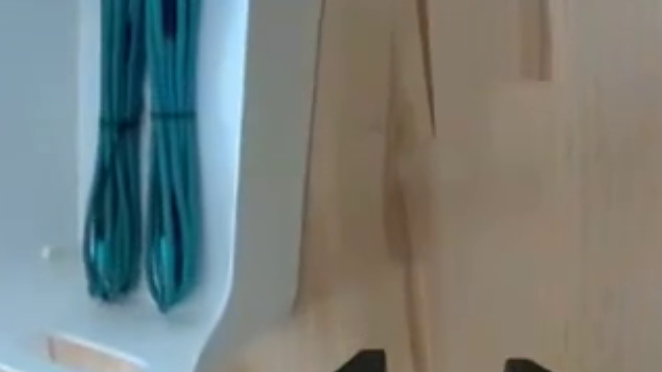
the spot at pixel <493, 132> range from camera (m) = 0.246
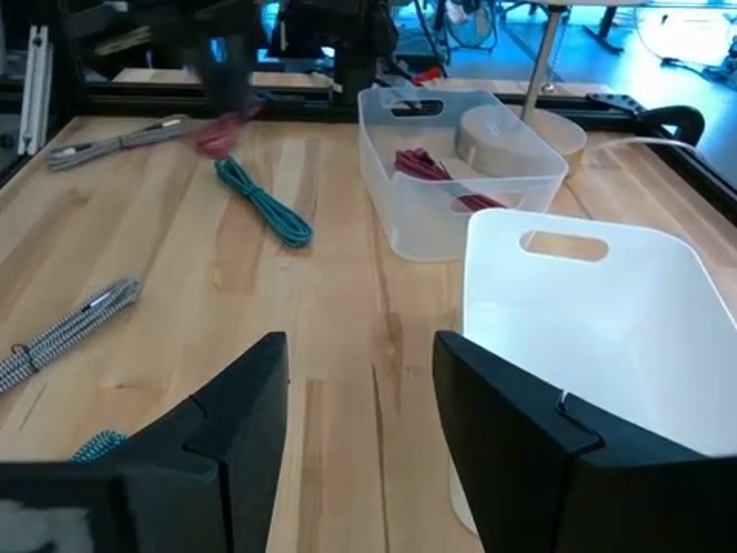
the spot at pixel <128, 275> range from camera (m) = 0.384
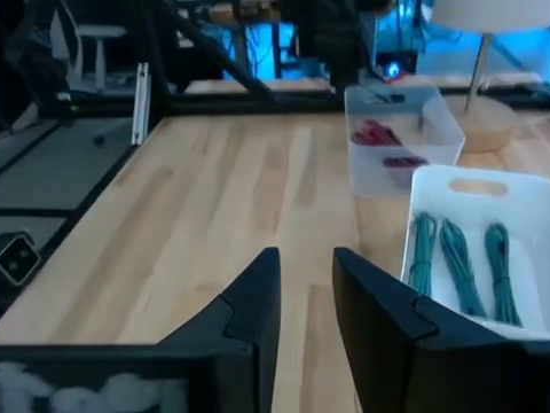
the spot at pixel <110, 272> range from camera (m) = 0.428
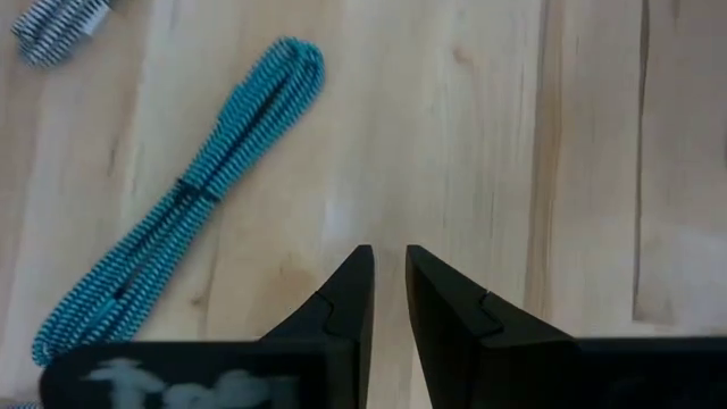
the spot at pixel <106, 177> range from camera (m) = 0.165
